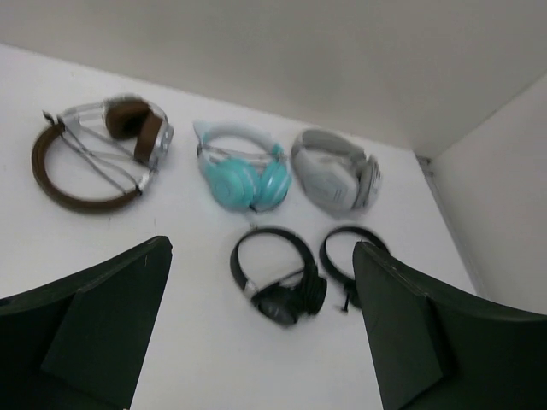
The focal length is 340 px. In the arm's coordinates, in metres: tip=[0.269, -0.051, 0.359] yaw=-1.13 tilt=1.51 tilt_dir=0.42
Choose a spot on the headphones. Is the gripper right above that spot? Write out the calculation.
Headphones: at (242, 184)
Going straight down, the gripper lands at: (142, 371)
Gap right in the image ≈ 0.083 m
Gap up in the image ≈ 0.274 m
Image right, in the arm's axes = (cos(yaw), sin(yaw)) = (cos(-1.13), sin(-1.13)) = (0.427, -0.904)
Image up, in the arm's axes = (-sin(yaw), cos(yaw)) = (0.904, 0.427)
Move = gap right × image right + gap up × image up = 0.083 × (0.427, -0.904) + 0.274 × (0.904, 0.427) = (0.283, 0.042) m
New position = tip + move = (0.269, -0.051) + (0.283, 0.042) = (0.552, -0.009) m
Distance to move = √(0.283² + 0.042²) = 0.286 m
Lined up (within 0.02 m)? 0.286 ≥ 0.02, so no
